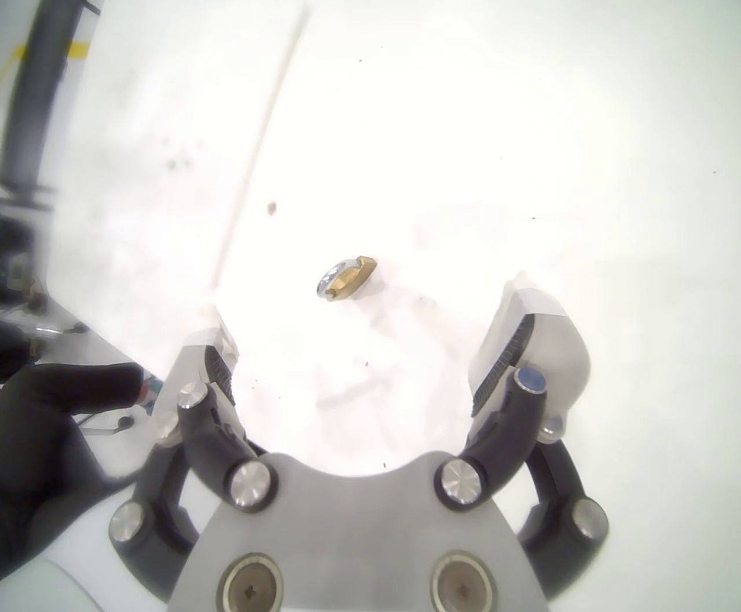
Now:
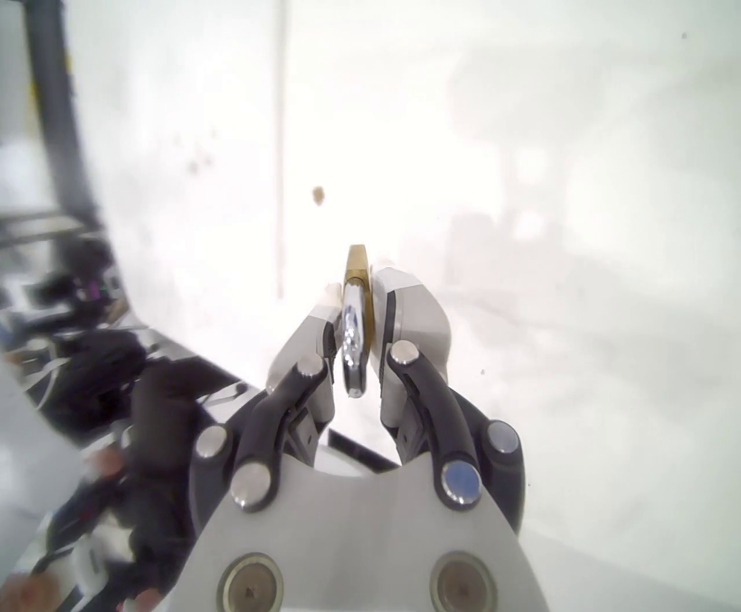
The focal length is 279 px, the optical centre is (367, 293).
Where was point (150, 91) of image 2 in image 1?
[155, 100]
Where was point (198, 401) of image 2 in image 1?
[74, 419]
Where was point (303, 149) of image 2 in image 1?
[268, 175]
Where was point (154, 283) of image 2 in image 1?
[86, 259]
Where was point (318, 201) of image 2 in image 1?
[270, 214]
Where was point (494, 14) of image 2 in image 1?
[404, 127]
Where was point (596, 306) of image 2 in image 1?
[444, 315]
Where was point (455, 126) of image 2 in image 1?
[373, 184]
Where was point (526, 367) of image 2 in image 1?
[398, 361]
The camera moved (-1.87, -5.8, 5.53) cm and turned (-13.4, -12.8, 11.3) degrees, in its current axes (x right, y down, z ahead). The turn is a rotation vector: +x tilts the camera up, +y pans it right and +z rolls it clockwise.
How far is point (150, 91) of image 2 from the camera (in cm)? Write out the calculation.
Match in image 1: (155, 100)
Lens distortion: too large to triangulate
Estimated depth ≈ 25.5 cm
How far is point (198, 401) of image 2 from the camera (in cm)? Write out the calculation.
Match in image 1: (74, 419)
Lens distortion: too large to triangulate
Estimated depth ≈ 89.1 cm
